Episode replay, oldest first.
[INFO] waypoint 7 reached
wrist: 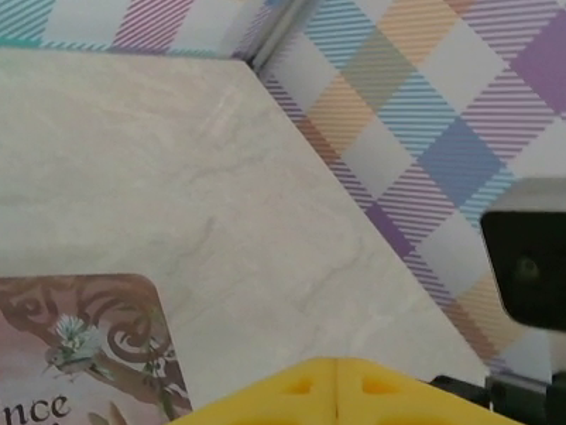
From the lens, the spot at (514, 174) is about 66.9 cm away.
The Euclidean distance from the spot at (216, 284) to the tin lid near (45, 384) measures 23.0 cm.
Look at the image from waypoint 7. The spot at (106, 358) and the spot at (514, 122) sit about 54.6 cm from each other.
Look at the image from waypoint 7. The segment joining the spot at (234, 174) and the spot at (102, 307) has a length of 31.8 cm.
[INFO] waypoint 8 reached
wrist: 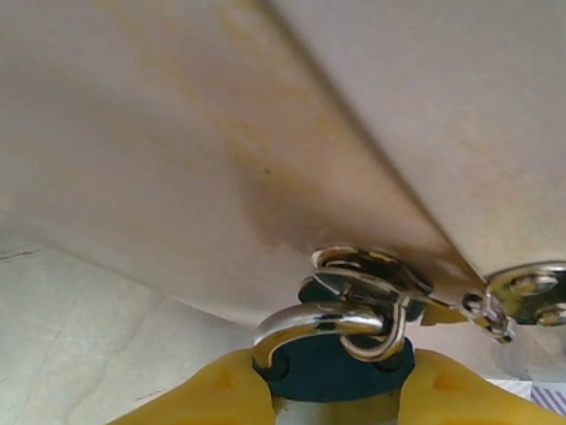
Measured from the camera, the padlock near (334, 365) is 8.6 cm away.
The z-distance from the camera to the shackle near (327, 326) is 7.7 cm.
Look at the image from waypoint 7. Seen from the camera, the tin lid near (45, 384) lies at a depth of 29.5 cm.
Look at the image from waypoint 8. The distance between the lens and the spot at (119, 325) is 15.0 cm.
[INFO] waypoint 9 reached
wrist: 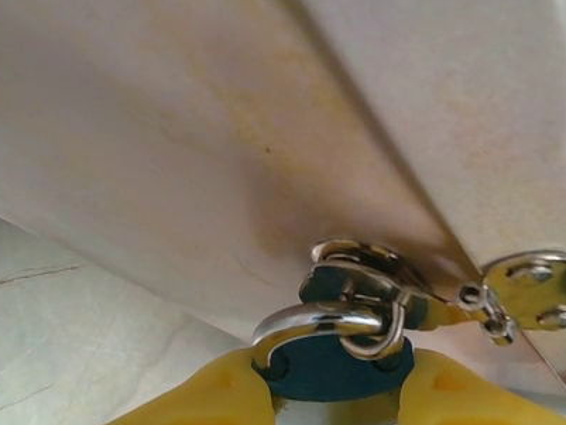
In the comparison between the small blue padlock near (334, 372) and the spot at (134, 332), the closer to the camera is the small blue padlock near (334, 372).
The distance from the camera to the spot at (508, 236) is 6.2 cm.
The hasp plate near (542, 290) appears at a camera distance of 6.7 cm.
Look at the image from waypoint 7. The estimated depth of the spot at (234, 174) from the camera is 63.6 cm.
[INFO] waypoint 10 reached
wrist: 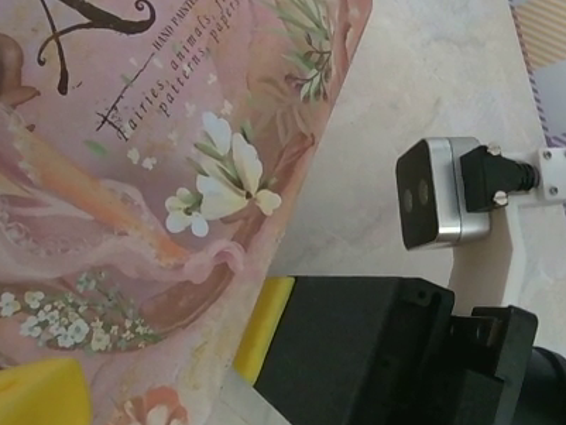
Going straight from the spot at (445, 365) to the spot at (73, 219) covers 12.2 cm.
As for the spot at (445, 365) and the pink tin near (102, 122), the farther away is the spot at (445, 365).
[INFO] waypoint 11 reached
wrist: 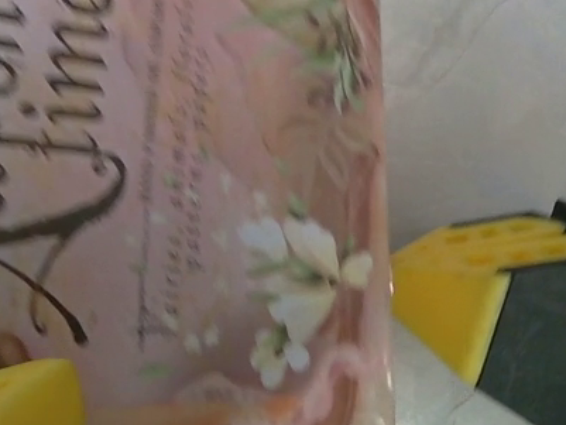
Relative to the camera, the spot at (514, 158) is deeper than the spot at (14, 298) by 17.1 cm.
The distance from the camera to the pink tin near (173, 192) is 11.8 cm.
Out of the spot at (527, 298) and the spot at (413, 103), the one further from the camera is the spot at (413, 103).
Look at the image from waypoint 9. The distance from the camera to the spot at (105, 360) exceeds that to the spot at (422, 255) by 7.4 cm.
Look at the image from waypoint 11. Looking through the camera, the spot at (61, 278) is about 10.7 cm away.
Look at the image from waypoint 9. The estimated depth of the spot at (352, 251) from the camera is 7.4 cm.
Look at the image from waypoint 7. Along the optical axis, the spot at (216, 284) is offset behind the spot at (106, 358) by 19.5 cm.
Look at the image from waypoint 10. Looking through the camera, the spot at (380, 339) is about 17.7 cm away.
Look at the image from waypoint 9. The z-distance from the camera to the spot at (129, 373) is 15.2 cm.
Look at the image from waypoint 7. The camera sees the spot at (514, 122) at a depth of 65.8 cm.
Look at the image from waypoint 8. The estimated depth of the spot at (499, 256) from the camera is 7.1 cm.
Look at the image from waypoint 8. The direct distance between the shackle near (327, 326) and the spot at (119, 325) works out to 8.9 cm.
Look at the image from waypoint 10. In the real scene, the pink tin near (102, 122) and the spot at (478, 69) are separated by 45.7 cm, point to point.
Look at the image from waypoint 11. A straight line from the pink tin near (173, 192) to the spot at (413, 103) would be 16.6 cm long.
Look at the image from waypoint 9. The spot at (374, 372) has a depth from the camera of 8.3 cm.
